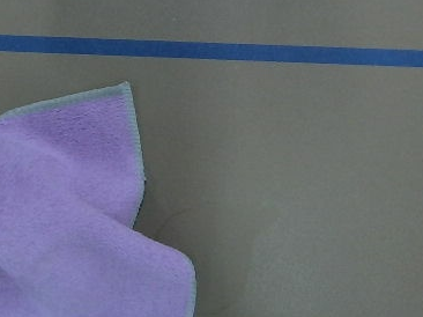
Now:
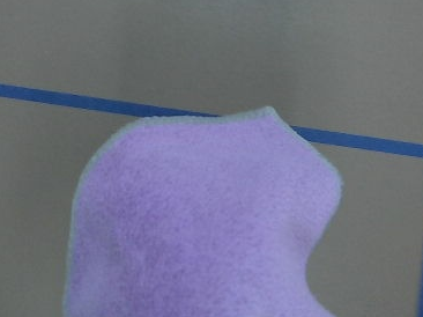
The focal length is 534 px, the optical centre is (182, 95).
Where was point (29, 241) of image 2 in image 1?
hidden
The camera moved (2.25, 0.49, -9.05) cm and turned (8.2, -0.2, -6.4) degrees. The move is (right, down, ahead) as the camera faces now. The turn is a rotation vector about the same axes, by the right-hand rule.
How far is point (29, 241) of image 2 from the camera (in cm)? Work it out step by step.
In image 1: hidden, so can't triangulate
Depth ≈ 41.1 cm
